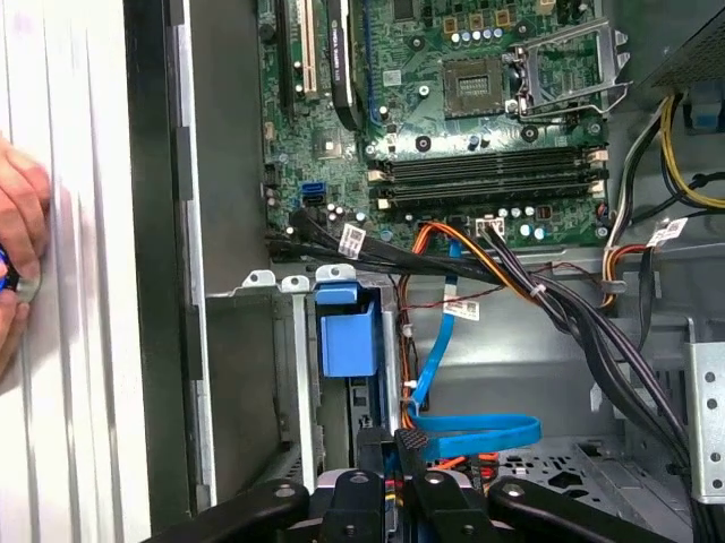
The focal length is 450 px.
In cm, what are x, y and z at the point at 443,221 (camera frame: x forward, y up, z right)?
(31.6, 3.9, 5.9)

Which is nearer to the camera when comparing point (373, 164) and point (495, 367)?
point (373, 164)

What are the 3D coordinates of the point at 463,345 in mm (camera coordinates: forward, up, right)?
(341, -52, 79)

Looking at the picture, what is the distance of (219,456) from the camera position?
0.230 m

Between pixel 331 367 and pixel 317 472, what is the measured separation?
1.96 inches

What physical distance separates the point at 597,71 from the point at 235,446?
1.114 ft

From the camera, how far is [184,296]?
0.188 m

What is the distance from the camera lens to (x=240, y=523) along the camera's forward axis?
9.5cm

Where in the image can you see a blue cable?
(471, 439)

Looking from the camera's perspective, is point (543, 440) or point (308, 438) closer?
point (308, 438)

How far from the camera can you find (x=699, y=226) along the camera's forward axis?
303 mm

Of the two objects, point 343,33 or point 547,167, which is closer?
point 343,33

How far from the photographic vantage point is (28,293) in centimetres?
38.4

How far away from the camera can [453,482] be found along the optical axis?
113 millimetres

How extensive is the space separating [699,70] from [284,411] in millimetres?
354

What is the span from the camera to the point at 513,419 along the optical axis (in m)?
0.201

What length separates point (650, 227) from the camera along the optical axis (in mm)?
313

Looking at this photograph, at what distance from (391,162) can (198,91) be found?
14.4 cm
